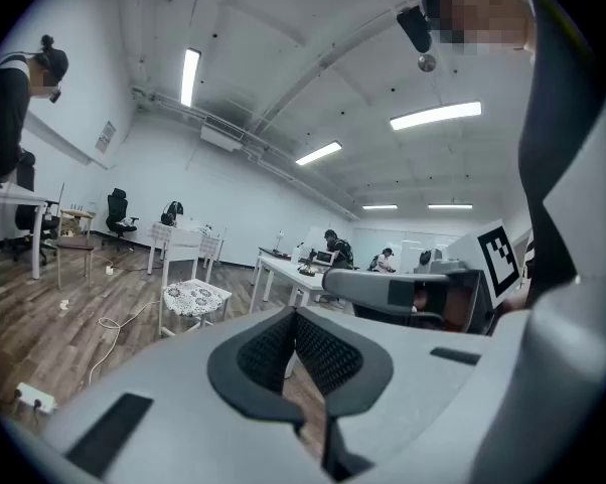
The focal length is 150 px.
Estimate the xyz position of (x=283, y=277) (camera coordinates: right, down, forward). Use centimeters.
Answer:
(-15.2, 27.7, 116.6)

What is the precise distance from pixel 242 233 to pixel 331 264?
2.580m

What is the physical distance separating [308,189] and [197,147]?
339.5 cm

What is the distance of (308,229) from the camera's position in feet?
17.976

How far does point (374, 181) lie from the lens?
492.0 centimetres

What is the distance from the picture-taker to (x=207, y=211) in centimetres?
334.2

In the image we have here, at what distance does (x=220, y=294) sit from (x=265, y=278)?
8.636ft

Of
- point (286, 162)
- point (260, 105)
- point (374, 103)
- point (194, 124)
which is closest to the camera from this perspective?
point (374, 103)

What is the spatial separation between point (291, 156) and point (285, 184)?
53.06 inches

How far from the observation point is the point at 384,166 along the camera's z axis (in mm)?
3939

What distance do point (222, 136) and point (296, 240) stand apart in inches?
147.76

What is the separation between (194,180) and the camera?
3005 millimetres

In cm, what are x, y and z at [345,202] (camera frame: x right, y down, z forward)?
(183.4, -166.6, 623.6)

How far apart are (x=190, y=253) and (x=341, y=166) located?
15.755ft

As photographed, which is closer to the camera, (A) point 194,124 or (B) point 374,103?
(B) point 374,103

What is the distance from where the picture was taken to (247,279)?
313.8cm

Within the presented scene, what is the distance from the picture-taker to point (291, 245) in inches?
200.00

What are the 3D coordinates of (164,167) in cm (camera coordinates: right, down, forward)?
(-317.9, -169.9, 247.8)

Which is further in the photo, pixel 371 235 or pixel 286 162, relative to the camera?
pixel 371 235

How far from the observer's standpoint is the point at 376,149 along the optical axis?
3321mm

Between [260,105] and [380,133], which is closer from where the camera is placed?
[260,105]

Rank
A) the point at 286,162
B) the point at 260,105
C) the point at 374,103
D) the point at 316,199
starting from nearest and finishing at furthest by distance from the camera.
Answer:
the point at 374,103 → the point at 260,105 → the point at 286,162 → the point at 316,199

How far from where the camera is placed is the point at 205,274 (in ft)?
8.516
